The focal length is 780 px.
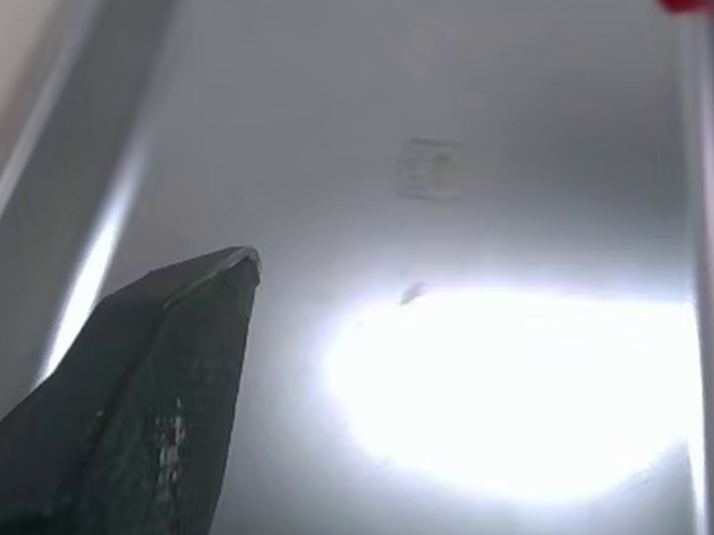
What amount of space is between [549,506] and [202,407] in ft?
0.42

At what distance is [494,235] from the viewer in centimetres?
22.0

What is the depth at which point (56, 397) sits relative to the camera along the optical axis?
67 millimetres

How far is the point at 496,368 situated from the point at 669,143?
91mm

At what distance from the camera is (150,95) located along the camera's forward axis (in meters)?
0.25

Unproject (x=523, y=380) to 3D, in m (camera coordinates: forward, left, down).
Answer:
(0.202, -0.044, 0.029)

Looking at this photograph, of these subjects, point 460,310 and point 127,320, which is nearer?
point 127,320

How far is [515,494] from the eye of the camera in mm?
190

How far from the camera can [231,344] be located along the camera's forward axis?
93mm

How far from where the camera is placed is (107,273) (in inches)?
8.90

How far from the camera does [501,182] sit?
0.744 feet

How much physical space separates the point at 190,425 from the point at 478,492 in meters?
0.13

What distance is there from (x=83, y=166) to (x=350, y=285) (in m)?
0.09

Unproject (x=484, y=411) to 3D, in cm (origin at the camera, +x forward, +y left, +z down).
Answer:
(20.0, -3.3, 3.7)

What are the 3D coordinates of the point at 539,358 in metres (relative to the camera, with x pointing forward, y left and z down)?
(0.204, -0.048, 0.024)

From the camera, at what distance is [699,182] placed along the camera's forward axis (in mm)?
222

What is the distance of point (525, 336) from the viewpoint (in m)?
0.21

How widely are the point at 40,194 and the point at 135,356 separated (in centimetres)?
16.9

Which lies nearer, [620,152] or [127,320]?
[127,320]

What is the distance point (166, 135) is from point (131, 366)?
0.19 m
